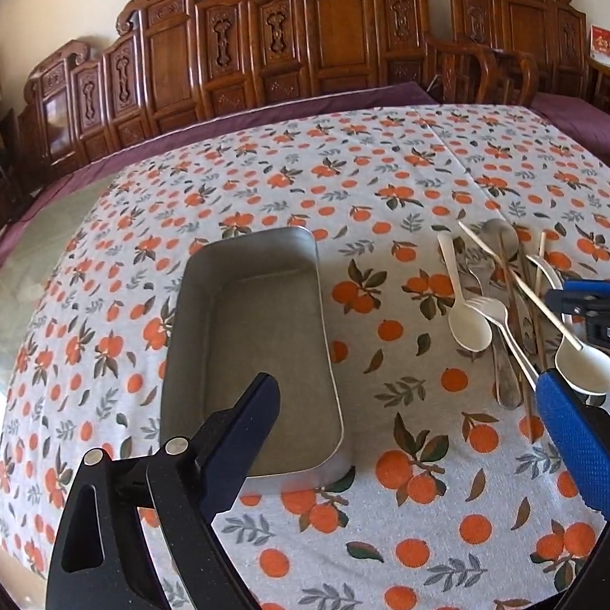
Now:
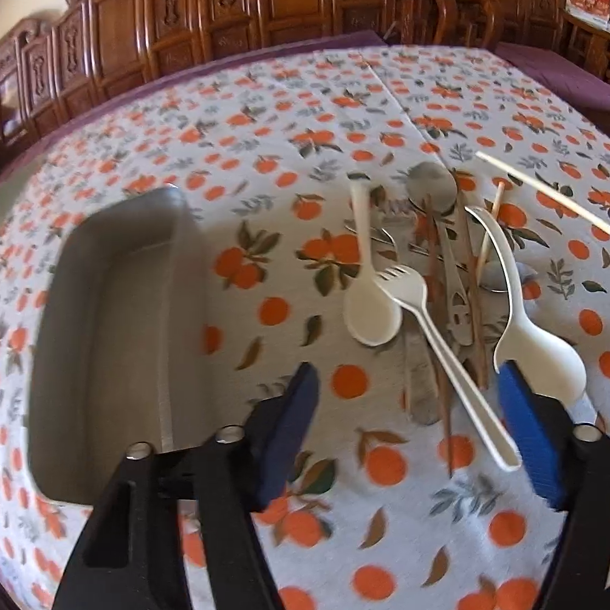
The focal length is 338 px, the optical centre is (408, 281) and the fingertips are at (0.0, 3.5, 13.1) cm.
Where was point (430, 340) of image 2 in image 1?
[512, 349]
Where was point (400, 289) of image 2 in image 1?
[490, 312]
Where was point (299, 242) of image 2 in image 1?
[403, 279]
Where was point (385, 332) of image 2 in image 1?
[482, 343]
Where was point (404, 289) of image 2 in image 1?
[493, 312]
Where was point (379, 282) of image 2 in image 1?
[474, 307]
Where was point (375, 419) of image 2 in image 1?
[474, 405]
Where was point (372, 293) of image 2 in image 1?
[470, 315]
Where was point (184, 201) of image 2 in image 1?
[312, 241]
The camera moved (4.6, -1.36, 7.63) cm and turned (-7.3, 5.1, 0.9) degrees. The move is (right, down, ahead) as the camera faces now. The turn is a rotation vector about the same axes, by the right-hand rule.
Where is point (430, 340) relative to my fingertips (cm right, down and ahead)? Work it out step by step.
Match in image 1: (512, 349)
Lens distortion: too large to triangulate
Depth by eye: about 18.4 cm
Right of the camera = (x - centre x) * depth / focal length = (430 - 408) * 18.4 / 338 = 1.2 cm
Down from the camera = (y - centre y) * depth / focal length = (340 - 281) * 18.4 / 338 = 3.2 cm
Offset = (right, down, depth) - fingertips = (1.2, 3.2, 18.4) - (0.0, 3.5, 13.1) = (1.2, -0.3, 5.3) cm
Would the fingertips close on that exact spot? no
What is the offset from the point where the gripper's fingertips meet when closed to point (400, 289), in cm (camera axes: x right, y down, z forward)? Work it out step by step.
Match in image 1: (490, 312)
Lens distortion: small
Corrected for the turn = (490, 312) rotated by (7.3, -5.1, -0.9) degrees = (459, 268)
Shift in x = 459 - 400 = 59 px
Pixels from centre = 459 - 408 = 51 px
Depth = (focal length * move right - pixels from centre * move ahead) / shift = (338 * 4.6 - 51 * 7.63) / 59 = (1554.8 - 389.13) / 59 = 1165.67 / 59 = 19.8 cm
Right of the camera = (x - centre x) * depth / focal length = (400 - 408) * 19.8 / 338 = -0.5 cm
Down from the camera = (y - centre y) * depth / focal length = (289 - 281) * 19.8 / 338 = 0.5 cm
Offset = (right, down, depth) - fingertips = (-0.5, 0.5, 19.8) - (0.0, 3.5, 13.1) = (-0.5, -3.0, 6.7) cm
Would the fingertips close on that exact spot? no
